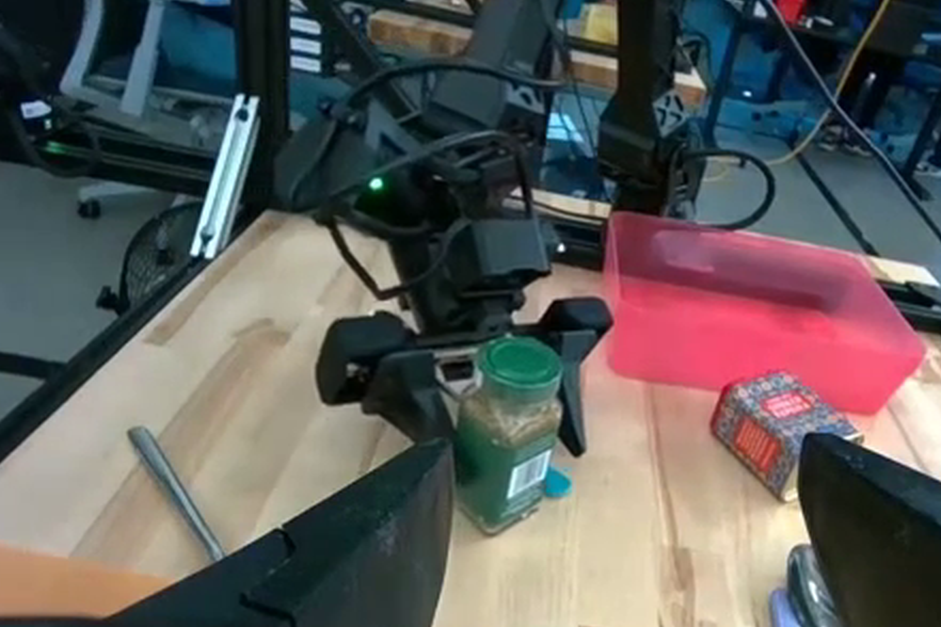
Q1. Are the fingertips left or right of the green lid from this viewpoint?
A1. Right

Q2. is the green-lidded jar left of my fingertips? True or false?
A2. True

